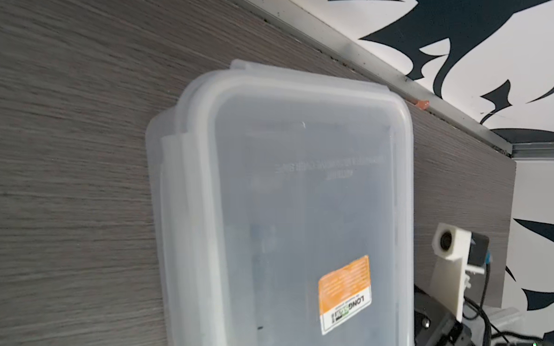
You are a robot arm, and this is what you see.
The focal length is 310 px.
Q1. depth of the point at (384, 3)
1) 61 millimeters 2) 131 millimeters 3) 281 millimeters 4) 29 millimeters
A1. 3

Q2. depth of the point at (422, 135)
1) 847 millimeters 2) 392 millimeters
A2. 2

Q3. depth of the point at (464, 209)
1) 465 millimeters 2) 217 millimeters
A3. 1

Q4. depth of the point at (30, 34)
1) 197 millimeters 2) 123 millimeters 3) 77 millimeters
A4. 1

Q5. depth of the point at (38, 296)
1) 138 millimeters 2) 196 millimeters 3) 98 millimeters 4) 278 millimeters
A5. 2

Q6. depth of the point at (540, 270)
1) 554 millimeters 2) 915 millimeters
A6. 1

